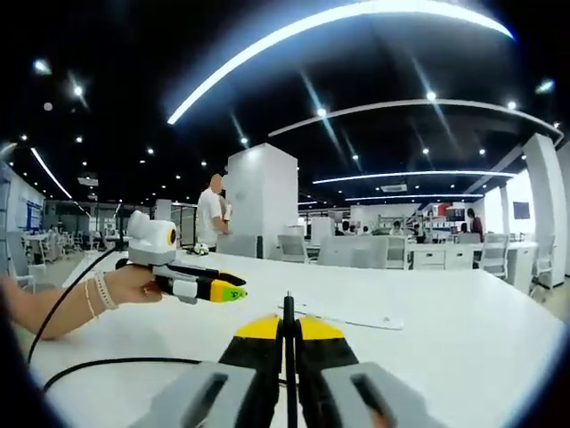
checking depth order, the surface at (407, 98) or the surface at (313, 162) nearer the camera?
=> surface at (407, 98)
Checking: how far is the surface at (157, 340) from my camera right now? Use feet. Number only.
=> 0.7
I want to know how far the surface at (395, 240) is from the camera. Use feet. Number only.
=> 6.2
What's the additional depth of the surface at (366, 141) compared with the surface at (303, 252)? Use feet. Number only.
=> 2.7
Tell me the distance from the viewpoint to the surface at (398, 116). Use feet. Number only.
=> 8.0
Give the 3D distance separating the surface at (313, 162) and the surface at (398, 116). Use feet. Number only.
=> 8.5
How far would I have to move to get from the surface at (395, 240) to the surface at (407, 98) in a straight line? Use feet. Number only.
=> 7.3
